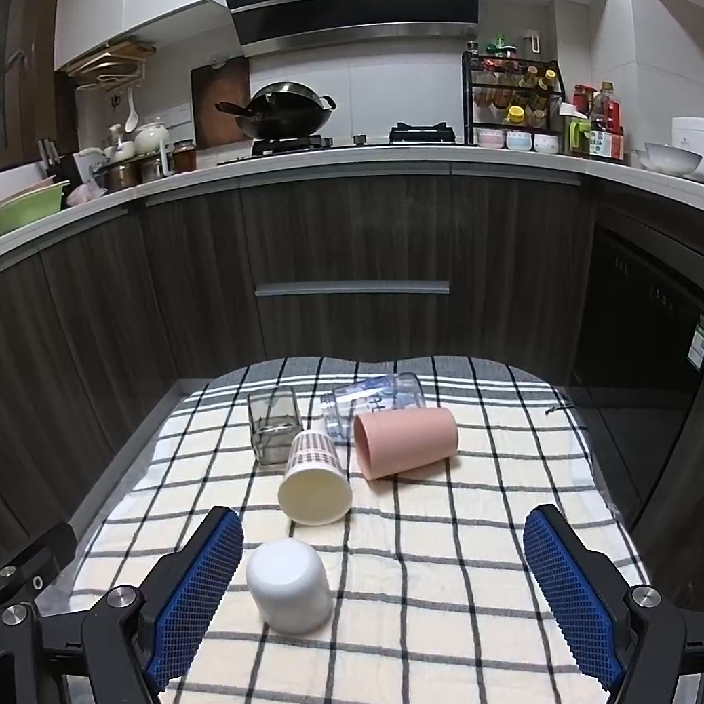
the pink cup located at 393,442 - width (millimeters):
65
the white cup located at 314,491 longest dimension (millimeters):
100
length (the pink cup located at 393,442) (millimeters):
118
